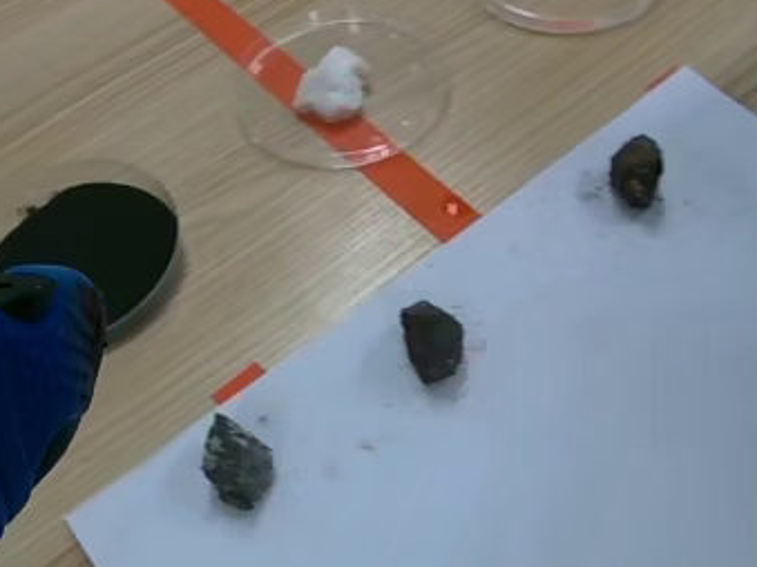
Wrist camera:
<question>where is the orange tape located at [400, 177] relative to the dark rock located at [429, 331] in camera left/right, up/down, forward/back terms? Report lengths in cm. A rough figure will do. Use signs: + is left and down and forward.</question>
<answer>+1, -6, +6</answer>
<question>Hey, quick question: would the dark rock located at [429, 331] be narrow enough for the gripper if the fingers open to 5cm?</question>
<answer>yep</answer>
